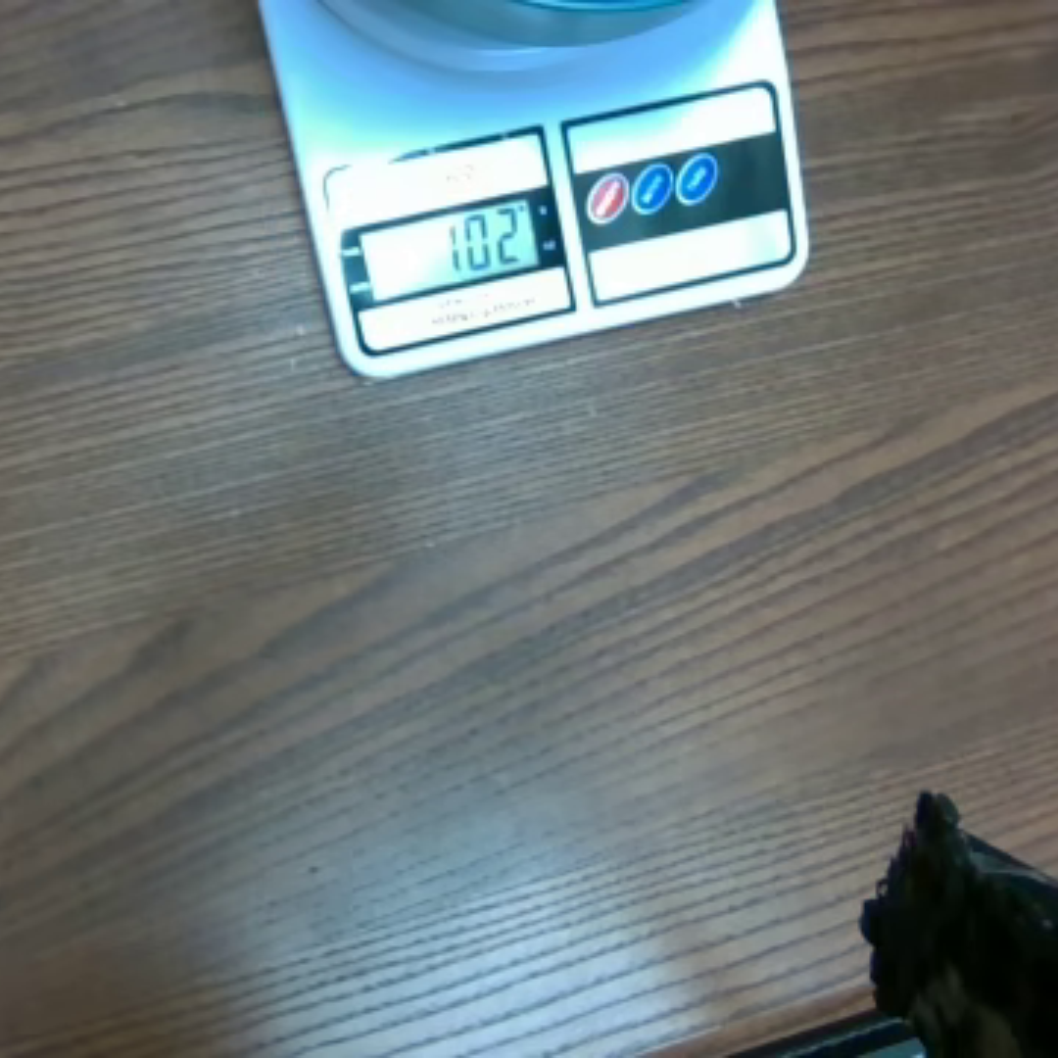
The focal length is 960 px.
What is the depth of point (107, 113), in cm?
29.4
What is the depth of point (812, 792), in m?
0.337
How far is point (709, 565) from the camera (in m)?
0.326
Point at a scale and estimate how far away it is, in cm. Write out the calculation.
Position in the image: (553, 195)
Edges: (303, 194), (789, 90)
Apparent size = sqrt((789 - 303)^2 + (194 - 90)^2) = 497 px
Actual size ≈ 15.3 cm
Depth = focal length * actual size / apparent size = 960 * 15.3 / 497 = 29.6 cm
